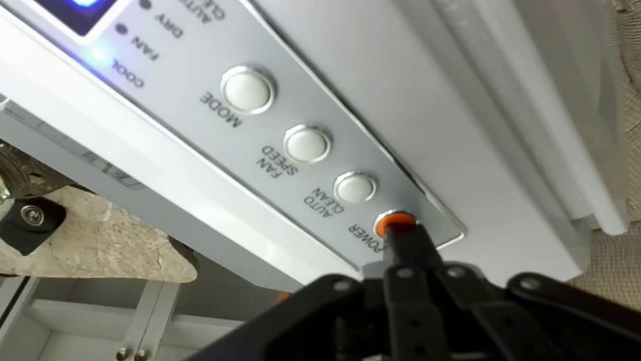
In this picture, how far from the camera is the surface at (596, 292), in centimeters?
Answer:
74.7
Please report the distance between the lens and the surface at (346, 286). Use centimeters.
Answer:
11.7
Which of the orange power button at (388, 219) and the MODE button at (246, 90) is at the front, depth-wise?
Answer:
MODE button
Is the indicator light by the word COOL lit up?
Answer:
Yes, a bluish light is glowing beside the word COOL.
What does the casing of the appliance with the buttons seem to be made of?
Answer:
It seems to be made of white plastic.
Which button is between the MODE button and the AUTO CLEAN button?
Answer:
The FAN SPEED button
distance from the MODE button at (246, 90) to the orange power button at (388, 219), in centimeters?
Answer:
7.3
